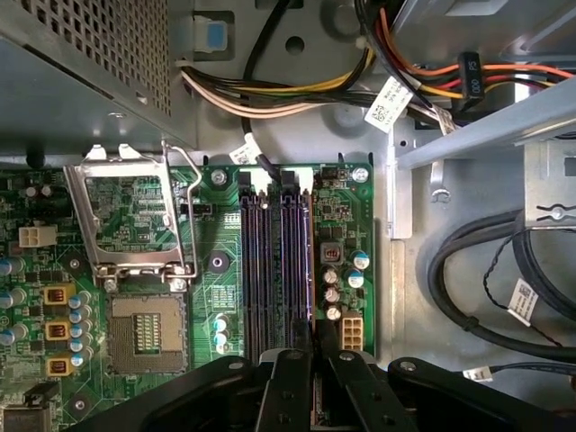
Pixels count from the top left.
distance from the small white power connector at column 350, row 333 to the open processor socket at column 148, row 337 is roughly 103 mm
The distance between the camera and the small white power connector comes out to 172 mm.
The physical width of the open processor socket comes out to 40 mm.
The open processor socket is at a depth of 183 mm.
